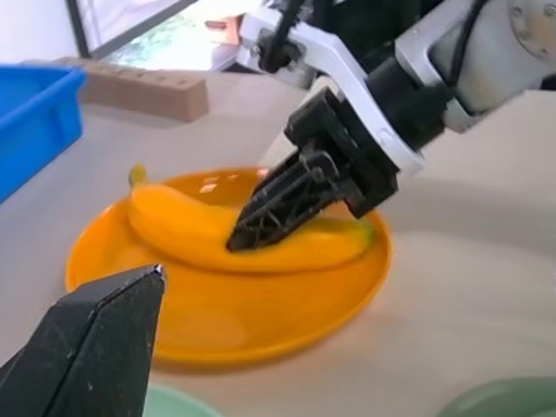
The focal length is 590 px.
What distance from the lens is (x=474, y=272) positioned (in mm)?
354

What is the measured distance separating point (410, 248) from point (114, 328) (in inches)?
12.66

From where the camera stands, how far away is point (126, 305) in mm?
84

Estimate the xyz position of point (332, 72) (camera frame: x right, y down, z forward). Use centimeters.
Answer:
(2.8, -6.9, 30.7)

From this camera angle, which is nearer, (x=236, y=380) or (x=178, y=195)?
(x=236, y=380)

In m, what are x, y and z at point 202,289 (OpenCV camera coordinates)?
(-0.045, 0.049, 0.356)

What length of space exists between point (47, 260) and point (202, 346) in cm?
15.7

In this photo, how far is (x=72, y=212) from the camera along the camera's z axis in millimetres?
466

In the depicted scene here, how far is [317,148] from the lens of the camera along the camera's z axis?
1.008ft

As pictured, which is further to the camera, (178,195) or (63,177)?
(63,177)

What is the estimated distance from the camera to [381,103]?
0.979ft

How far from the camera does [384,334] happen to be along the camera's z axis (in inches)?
12.40

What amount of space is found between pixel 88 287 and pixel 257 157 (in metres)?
0.443

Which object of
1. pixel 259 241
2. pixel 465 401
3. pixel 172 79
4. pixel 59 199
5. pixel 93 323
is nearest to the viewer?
pixel 93 323

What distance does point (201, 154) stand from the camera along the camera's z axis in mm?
542

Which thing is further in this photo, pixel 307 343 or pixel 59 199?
pixel 59 199

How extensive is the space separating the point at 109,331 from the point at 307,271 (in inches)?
11.26

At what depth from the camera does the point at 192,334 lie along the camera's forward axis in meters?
0.321

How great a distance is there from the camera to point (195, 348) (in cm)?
30.6

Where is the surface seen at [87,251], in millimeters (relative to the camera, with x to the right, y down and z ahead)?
(-117, 27, 372)

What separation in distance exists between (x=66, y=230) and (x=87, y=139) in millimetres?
170

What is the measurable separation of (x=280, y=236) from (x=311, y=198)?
1.44 inches

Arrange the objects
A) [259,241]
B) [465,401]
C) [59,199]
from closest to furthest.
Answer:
[465,401] < [259,241] < [59,199]
